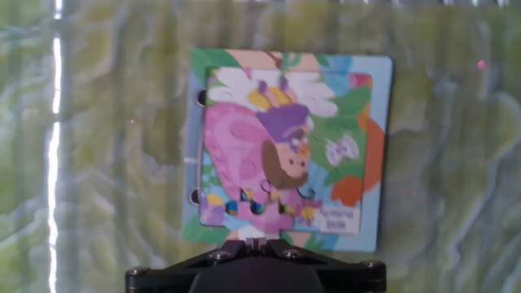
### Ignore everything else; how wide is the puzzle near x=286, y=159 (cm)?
approx. 14.3 cm

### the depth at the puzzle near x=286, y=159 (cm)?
approx. 27.6 cm

